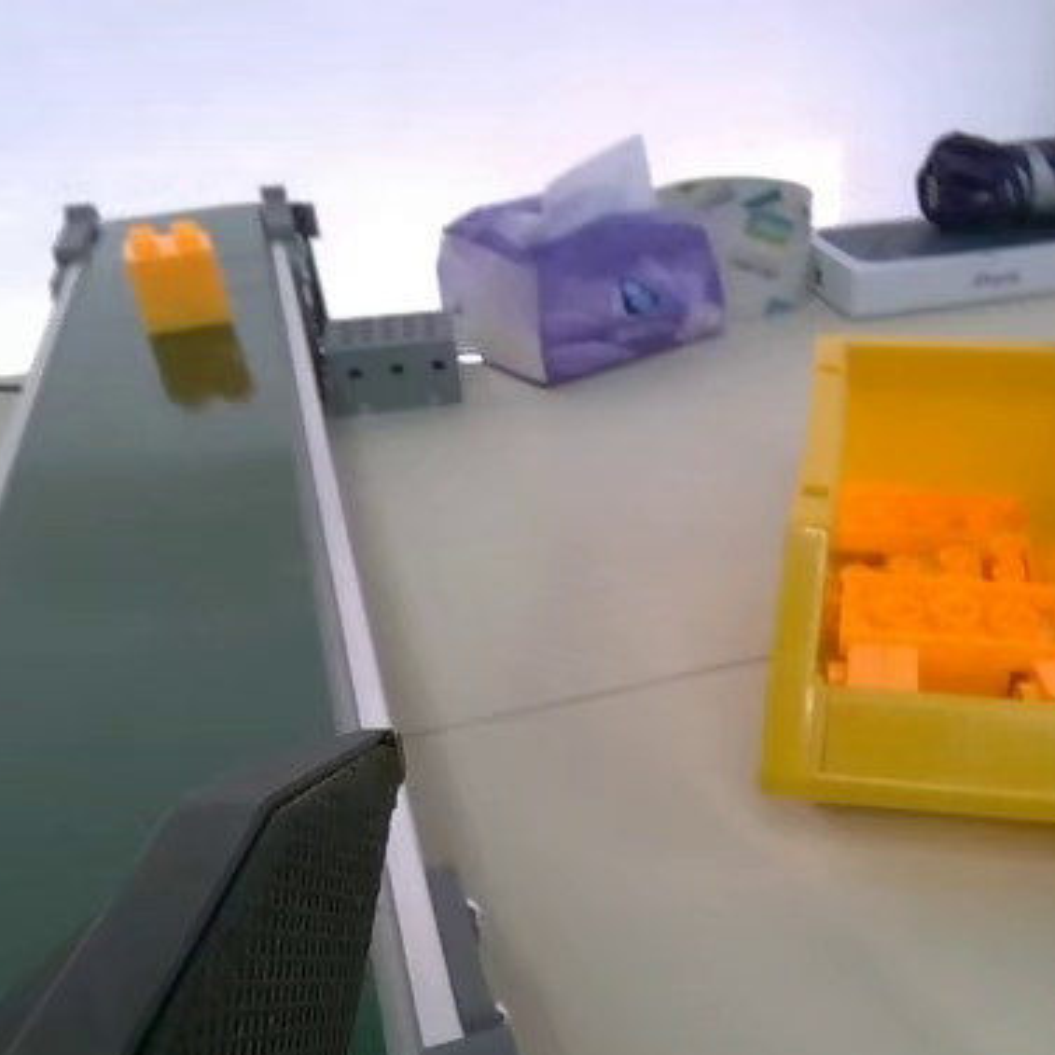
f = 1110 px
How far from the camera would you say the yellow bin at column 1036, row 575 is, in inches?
13.3
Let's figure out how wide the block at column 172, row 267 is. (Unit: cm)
3.3
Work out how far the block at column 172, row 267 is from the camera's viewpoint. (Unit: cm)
42.1
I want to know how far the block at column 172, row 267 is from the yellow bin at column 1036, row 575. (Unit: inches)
13.4
